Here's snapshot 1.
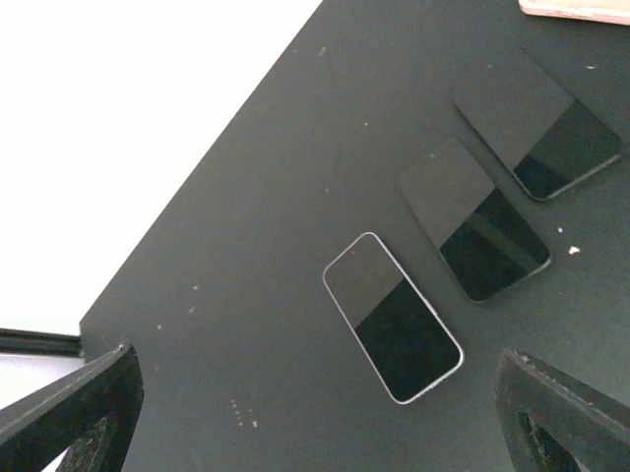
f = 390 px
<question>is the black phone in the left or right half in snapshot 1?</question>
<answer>Right</answer>
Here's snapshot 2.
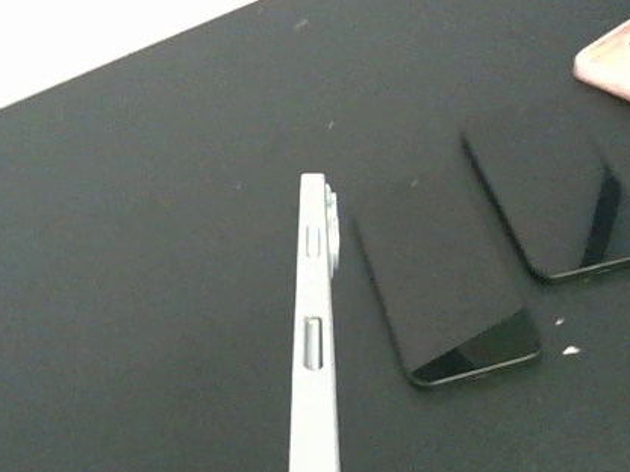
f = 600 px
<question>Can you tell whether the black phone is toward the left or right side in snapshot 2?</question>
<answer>Right</answer>
